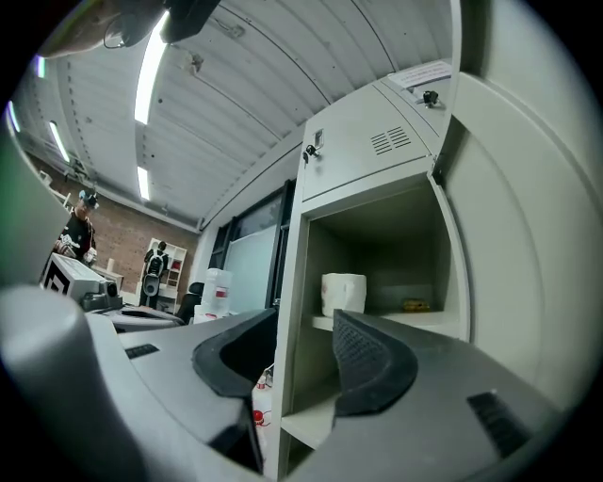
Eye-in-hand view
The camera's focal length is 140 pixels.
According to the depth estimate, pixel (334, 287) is 26.7 cm from the camera.
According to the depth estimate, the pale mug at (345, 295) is 24.9 cm from the camera.
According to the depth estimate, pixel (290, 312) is 23.7 cm from the camera.
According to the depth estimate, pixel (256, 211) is 243.2 cm from the camera.
